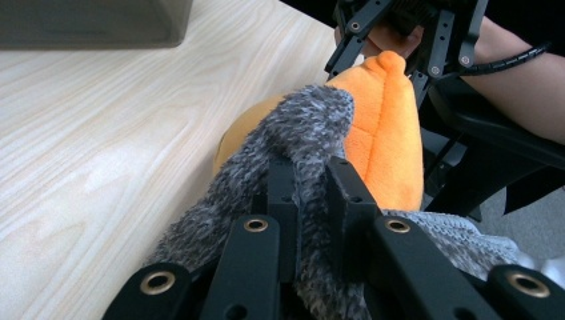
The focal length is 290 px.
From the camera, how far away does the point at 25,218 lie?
0.17 m

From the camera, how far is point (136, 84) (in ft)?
0.85

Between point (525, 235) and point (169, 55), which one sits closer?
point (169, 55)

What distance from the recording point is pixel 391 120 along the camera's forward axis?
13.6 centimetres

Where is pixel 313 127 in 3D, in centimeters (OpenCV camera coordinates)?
(1.2, -1.3, 11.1)

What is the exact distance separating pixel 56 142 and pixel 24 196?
45mm

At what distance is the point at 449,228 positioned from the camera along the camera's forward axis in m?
0.09

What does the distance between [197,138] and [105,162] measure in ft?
0.23

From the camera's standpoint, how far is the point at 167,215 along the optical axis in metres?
0.20

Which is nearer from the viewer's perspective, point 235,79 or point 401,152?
point 401,152

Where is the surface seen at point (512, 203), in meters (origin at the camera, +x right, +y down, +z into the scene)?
(0.952, 0.178, 1.189)

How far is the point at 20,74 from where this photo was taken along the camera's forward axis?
0.23 m

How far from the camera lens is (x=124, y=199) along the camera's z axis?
0.634 ft

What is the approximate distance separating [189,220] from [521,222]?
5.999 feet

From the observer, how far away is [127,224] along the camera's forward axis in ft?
0.60

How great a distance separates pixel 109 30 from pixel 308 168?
0.26 m

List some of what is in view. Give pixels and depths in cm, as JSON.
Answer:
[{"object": "toy", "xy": [387, 140], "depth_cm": 12.8}, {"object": "cloth", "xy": [293, 146], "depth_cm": 10.7}]

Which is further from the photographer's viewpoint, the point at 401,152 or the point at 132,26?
the point at 132,26
